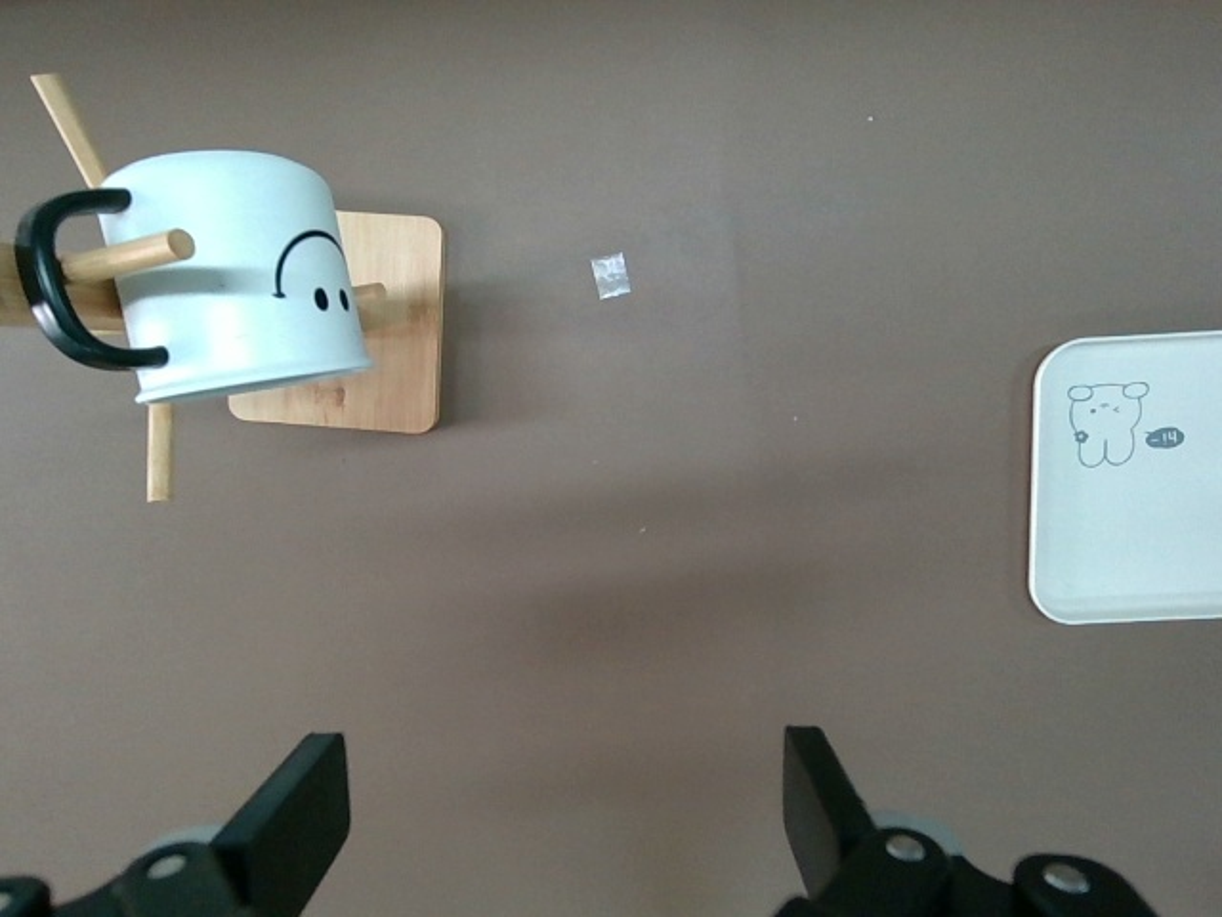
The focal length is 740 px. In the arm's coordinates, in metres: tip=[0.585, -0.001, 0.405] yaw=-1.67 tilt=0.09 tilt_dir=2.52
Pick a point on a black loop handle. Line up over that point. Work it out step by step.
Black loop handle: at (41, 268)
Going straight down, the gripper lands at: (628, 458)
Offset right in the image ~ -0.182 m
Offset up in the image ~ 0.117 m
Image right, in the arm's axes = (cos(yaw), sin(yaw)) = (cos(-1.67), sin(-1.67)) = (-0.099, -0.995)
Image up, in the arm's axes = (-sin(yaw), cos(yaw)) = (0.995, -0.099)
Move = offset right * image right + offset up * image up = -0.182 * (-0.099, -0.995) + 0.117 * (0.995, -0.099) = (0.134, 0.170) m
Target = tip + move = (0.585, -0.001) + (0.134, 0.170) = (0.719, 0.169) m
Distance to move = sqrt(0.134**2 + 0.170**2) = 0.216 m
Lined up before moving (within 0.02 m)? 0.216 >= 0.02, so no
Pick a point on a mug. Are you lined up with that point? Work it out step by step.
Mug: at (256, 314)
Going straight down, the gripper lands at: (628, 458)
Offset right in the image ~ -0.131 m
Offset up in the image ~ 0.102 m
Image right, in the arm's axes = (cos(yaw), sin(yaw)) = (cos(-1.67), sin(-1.67)) = (-0.099, -0.995)
Image up, in the arm's axes = (-sin(yaw), cos(yaw)) = (0.995, -0.099)
Move = offset right * image right + offset up * image up = -0.131 * (-0.099, -0.995) + 0.102 * (0.995, -0.099) = (0.114, 0.120) m
Target = tip + move = (0.585, -0.001) + (0.114, 0.120) = (0.699, 0.119) m
Distance to move = sqrt(0.114**2 + 0.120**2) = 0.166 m
Lined up (within 0.02 m)? 0.166 >= 0.02, so no
